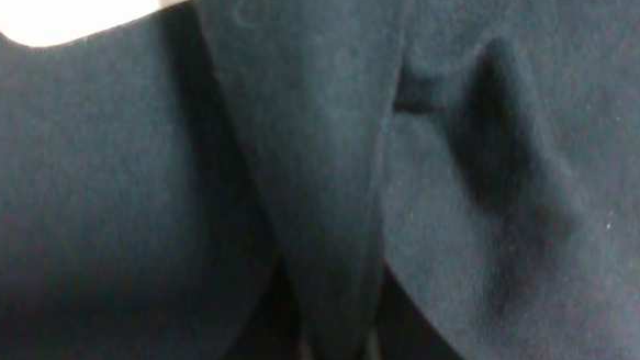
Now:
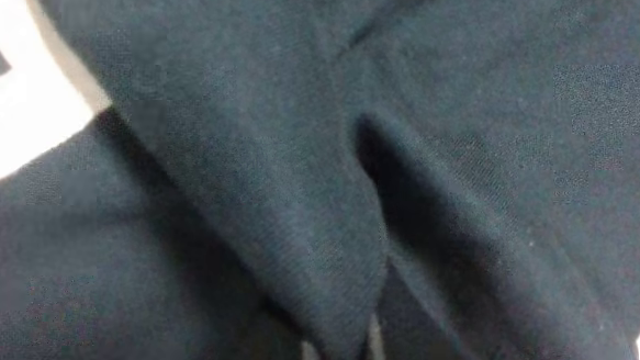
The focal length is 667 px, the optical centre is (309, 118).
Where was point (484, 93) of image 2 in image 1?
[629, 52]
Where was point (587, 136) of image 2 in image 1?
out of view
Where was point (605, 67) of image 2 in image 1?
out of view
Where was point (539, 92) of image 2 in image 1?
out of view
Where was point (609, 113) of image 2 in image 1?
out of view
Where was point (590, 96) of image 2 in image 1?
out of view
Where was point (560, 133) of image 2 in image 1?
out of view
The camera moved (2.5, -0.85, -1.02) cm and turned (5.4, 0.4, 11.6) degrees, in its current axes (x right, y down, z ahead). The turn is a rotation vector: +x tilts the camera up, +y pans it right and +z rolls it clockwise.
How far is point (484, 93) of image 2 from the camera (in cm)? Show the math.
In image 1: (629, 52)
Lens distortion: small
With the camera's turn undone = (629, 52) rotated by (-5.4, -0.4, -11.6) degrees = (607, 53)
Parallax in x = 607 − 484 = 123 px
Pixels from centre = 607 − 309 = 298 px
Depth = (focal length × move right − pixels from centre × move ahead) / parallax = (667 × 2.5 − 298 × (-1.02)) / 123 = (1667.5 − (-303.96)) / 123 = 1971.46 / 123 = 16.0 cm
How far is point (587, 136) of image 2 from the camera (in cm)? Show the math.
In image 1: out of view, so can't triangulate
Depth ≈ 17.8 cm
